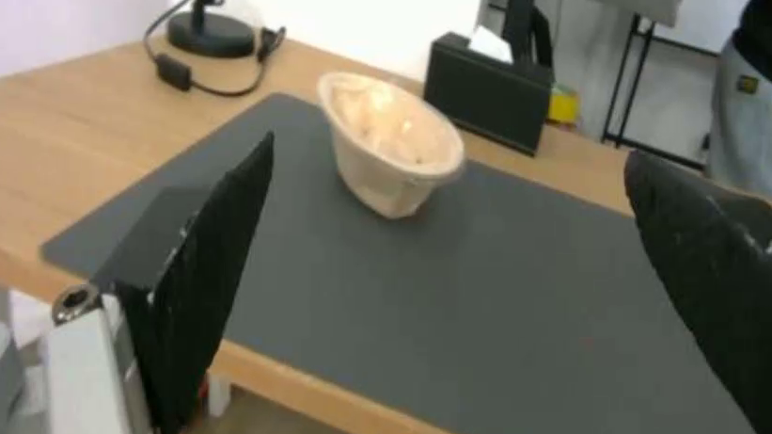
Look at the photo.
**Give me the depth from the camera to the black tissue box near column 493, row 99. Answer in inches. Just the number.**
28.6

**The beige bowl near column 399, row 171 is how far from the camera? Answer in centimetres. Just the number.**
41.9

